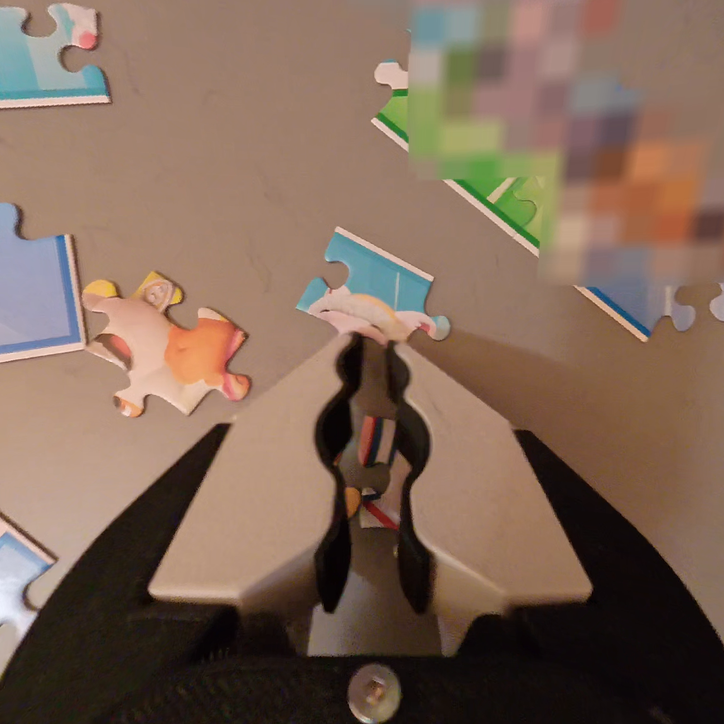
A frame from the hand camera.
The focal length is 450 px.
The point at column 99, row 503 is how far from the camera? The point at column 99, row 503 sits about 14.2 cm away.
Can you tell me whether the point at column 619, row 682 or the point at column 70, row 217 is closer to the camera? The point at column 619, row 682, it seems.
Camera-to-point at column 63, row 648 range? The camera is 5.8 cm from the point at column 63, row 648.
